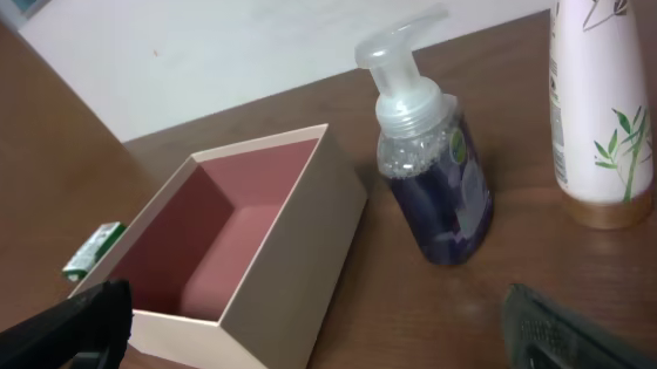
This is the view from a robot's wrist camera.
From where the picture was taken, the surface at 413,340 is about 0.25 meters away.
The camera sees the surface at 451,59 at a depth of 0.51 meters.
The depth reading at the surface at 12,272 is 0.67 meters.
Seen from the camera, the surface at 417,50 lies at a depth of 0.58 meters.
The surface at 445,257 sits 0.28 meters from the camera.
